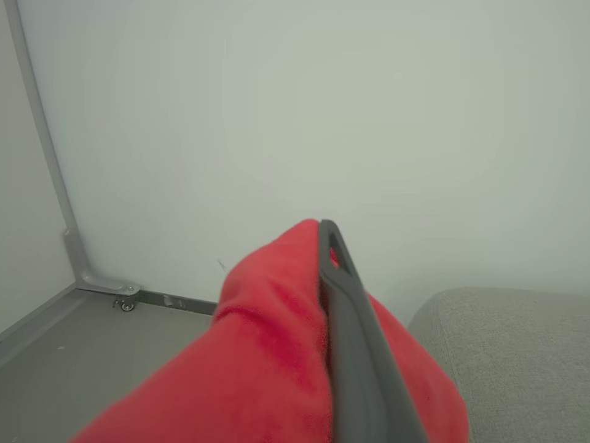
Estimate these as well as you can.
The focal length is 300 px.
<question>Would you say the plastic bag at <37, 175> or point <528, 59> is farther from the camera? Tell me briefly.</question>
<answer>I don't see the plastic bag anywhere in the frame.</answer>
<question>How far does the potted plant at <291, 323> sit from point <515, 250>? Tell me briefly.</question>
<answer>This photo doesn't show any potted plant.</answer>
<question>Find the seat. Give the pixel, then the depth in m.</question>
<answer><554, 357>, 0.32 m</answer>
